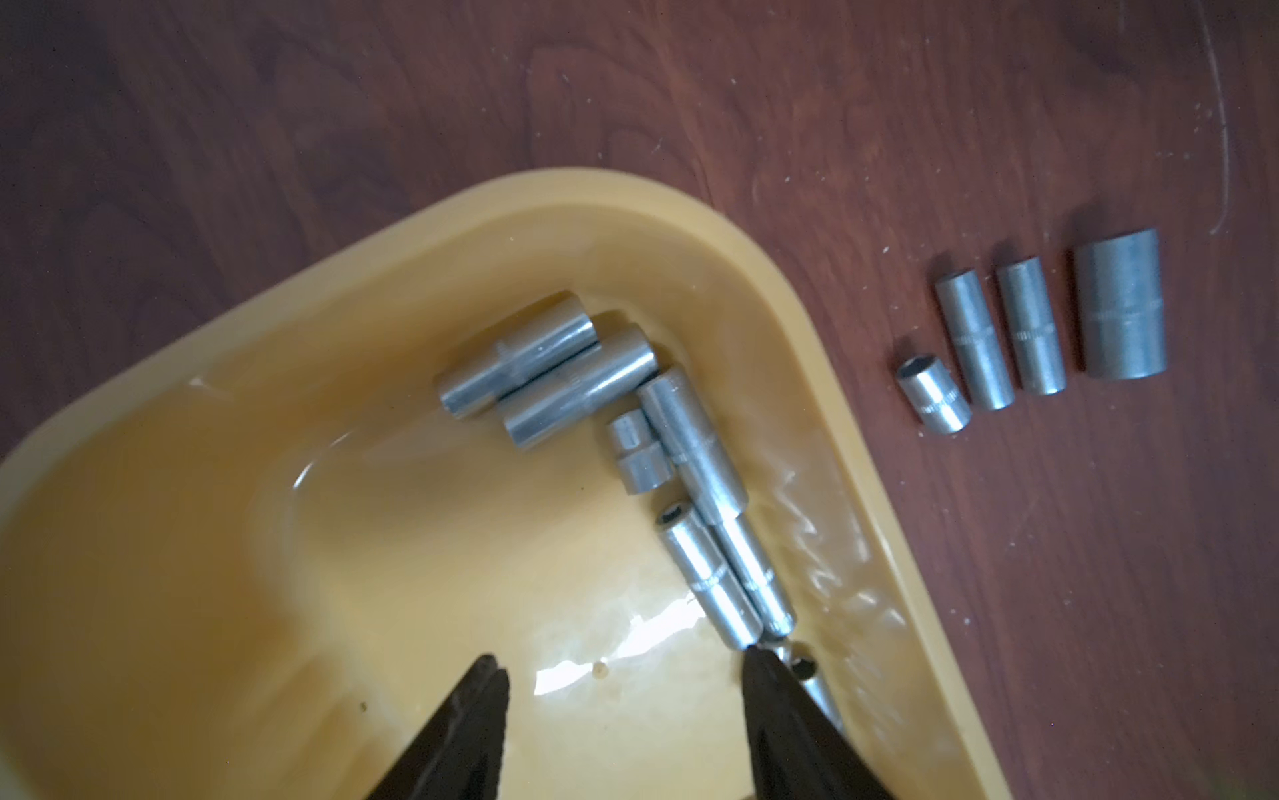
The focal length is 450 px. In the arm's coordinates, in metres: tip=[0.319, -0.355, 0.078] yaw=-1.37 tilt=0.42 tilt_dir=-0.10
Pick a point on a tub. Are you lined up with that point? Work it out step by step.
Tub: at (587, 561)
Spot straight below the gripper: (610, 546)
Offset right in the picture ~ -0.008 m
Offset up in the picture ~ -0.004 m
Picture right, in the arm's axes = (cos(yaw), sin(yaw)) = (cos(-1.37), sin(-1.37)) = (0.199, -0.980)
Picture up, in the arm's axes = (-sin(yaw), cos(yaw)) = (0.980, 0.199)
Move = offset right * picture right + offset up * picture up = -0.008 * (0.199, -0.980) + (-0.004) * (0.980, 0.199) = (-0.006, 0.007) m
Target = tip + move = (0.319, -0.355) + (-0.006, 0.007) = (0.313, -0.348) m
Length of the move = sqrt((-0.006)**2 + 0.007**2) = 0.009 m
Lined up (within 0.02 m)? 0.009 < 0.02, so yes
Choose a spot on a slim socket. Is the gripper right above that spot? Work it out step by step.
Slim socket: at (709, 581)
Spot straight below the gripper: (610, 546)
Offset right in the picture ~ 0.033 m
Offset up in the picture ~ -0.010 m
Picture right, in the arm's axes = (cos(yaw), sin(yaw)) = (cos(-1.37), sin(-1.37)) = (0.199, -0.980)
Picture up, in the arm's axes = (-sin(yaw), cos(yaw)) = (0.980, 0.199)
Move = offset right * picture right + offset up * picture up = 0.033 * (0.199, -0.980) + (-0.010) * (0.980, 0.199) = (-0.003, -0.034) m
Target = tip + move = (0.319, -0.355) + (-0.003, -0.034) = (0.316, -0.389) m
Length of the move = sqrt((-0.003)**2 + (-0.034)**2) = 0.034 m
Lined up (within 0.02 m)? 0.034 >= 0.02, so no
